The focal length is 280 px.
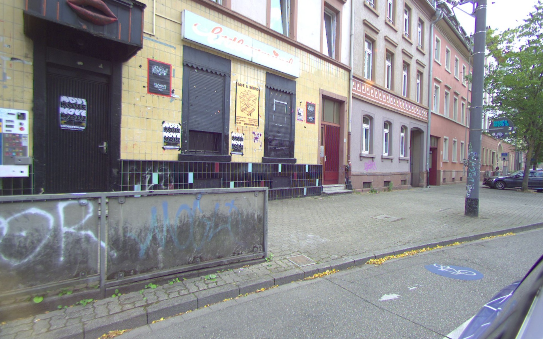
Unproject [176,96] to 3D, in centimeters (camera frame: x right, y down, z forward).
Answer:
(-217, -159, 666)

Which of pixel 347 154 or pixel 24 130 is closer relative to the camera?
pixel 24 130

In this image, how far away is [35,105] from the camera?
4.92m

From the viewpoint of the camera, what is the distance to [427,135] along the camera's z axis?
728 inches

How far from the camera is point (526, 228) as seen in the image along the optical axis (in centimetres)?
728

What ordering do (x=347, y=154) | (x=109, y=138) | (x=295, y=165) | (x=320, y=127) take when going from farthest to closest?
(x=347, y=154) > (x=320, y=127) > (x=295, y=165) > (x=109, y=138)

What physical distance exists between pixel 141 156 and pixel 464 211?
9.54 meters

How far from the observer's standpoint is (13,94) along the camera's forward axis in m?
4.71

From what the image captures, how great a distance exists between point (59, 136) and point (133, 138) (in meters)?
1.28

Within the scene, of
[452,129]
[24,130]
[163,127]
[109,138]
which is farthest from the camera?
[452,129]

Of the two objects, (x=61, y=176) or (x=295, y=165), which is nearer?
(x=61, y=176)

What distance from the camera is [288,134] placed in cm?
935

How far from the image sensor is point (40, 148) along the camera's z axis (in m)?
4.99

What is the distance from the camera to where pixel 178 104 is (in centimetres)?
669

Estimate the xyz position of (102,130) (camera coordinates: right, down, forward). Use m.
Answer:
(-3.39, -0.71, 5.75)

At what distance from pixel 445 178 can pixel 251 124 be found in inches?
772

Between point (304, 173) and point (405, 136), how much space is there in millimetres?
9823

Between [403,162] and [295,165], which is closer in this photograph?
[295,165]

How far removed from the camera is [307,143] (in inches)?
396

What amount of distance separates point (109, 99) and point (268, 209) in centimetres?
430

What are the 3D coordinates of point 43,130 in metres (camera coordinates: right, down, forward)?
(-3.98, -0.61, 4.98)

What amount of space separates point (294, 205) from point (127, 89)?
5.06m

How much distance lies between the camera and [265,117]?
28.4 feet
